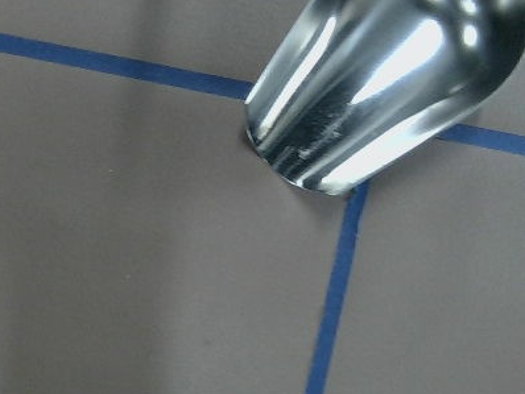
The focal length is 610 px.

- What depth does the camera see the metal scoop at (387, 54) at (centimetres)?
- about 31.2 cm
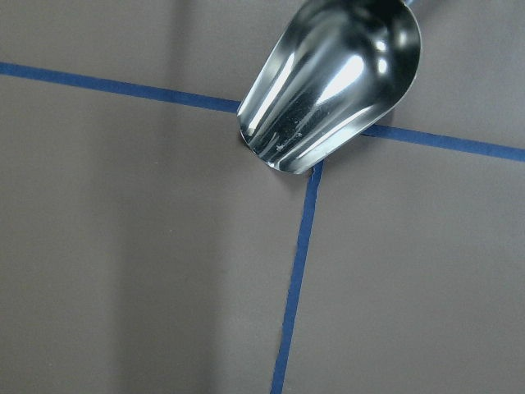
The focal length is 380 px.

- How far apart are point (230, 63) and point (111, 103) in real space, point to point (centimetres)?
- about 10.5 cm
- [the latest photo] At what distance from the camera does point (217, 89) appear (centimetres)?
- about 31.6 cm
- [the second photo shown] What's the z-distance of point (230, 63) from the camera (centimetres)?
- about 31.4 cm
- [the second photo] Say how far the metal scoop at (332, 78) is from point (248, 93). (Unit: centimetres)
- about 6.6 cm
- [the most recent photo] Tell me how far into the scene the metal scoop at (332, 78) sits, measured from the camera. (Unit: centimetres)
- about 29.1 cm
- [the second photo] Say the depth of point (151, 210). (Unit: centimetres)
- about 32.5 cm
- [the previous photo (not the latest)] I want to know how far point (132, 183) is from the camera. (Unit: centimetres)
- about 33.0 cm
